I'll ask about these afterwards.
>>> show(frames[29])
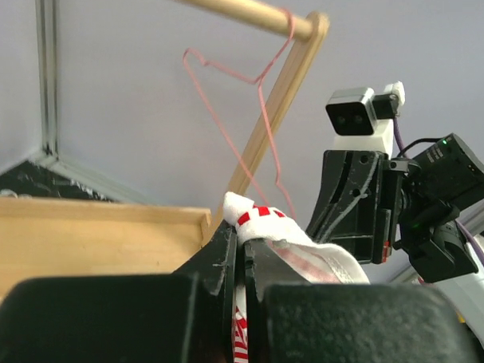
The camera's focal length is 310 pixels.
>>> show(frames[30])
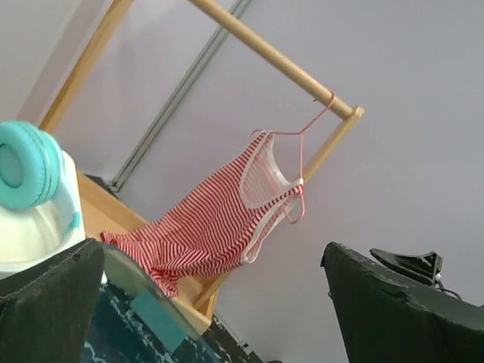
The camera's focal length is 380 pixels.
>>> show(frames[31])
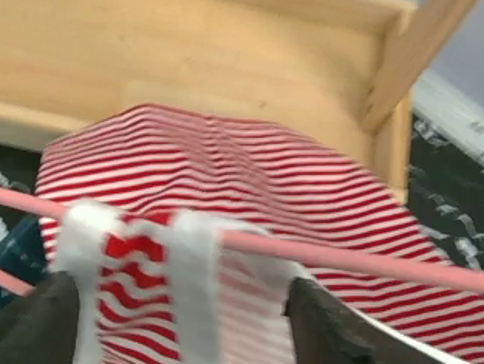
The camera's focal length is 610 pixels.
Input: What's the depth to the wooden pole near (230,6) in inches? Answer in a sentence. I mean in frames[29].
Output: It's about 14.8 inches away.
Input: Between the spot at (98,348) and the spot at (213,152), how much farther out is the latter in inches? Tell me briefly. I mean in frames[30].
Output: Roughly 19.7 inches farther from the camera.
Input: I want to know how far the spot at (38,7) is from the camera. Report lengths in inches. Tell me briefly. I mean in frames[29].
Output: 25.0 inches or so.
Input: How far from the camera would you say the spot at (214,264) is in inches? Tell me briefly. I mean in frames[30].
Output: 29.9 inches.
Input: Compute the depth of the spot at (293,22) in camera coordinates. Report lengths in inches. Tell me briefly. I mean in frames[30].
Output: 41.4 inches or so.
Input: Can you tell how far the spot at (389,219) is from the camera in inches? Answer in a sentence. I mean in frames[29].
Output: The camera is 11.3 inches from the spot at (389,219).
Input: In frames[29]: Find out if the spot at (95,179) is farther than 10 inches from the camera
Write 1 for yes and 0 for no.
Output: 1
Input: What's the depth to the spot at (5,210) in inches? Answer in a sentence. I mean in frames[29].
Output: I'd estimate 25.9 inches.
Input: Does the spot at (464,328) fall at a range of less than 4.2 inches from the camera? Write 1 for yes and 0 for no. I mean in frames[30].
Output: 1
